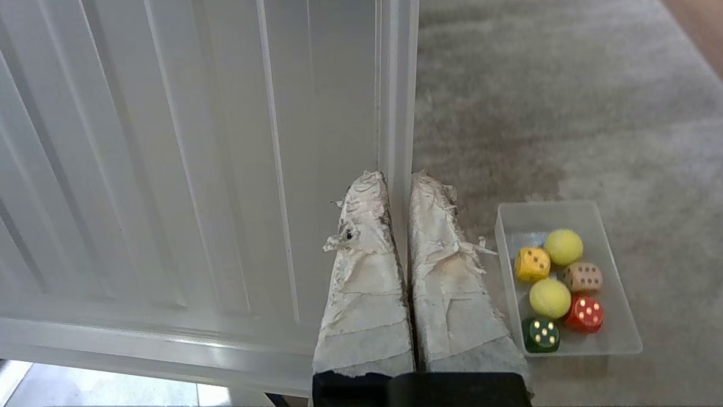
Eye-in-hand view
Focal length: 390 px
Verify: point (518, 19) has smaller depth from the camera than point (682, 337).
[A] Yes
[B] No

B

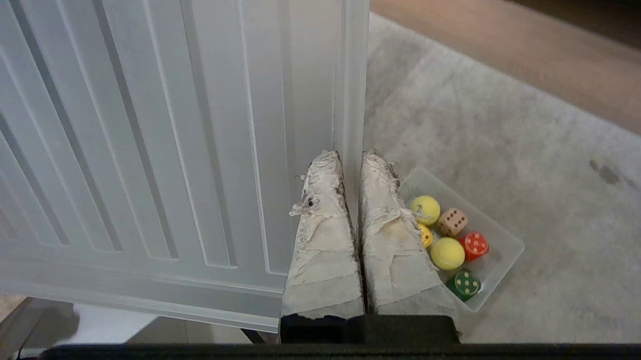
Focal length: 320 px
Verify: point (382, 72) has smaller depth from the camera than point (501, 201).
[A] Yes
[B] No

B

